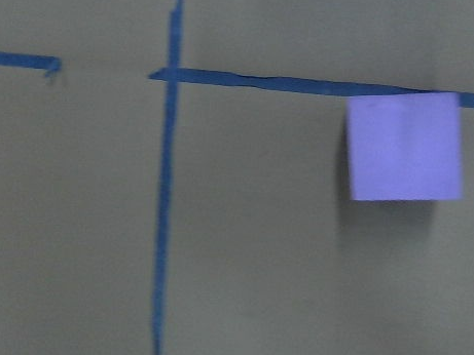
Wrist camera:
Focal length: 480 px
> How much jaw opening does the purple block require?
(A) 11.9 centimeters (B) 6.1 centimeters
(B) 6.1 centimeters
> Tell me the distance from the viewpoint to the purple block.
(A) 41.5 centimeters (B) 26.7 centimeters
(B) 26.7 centimeters
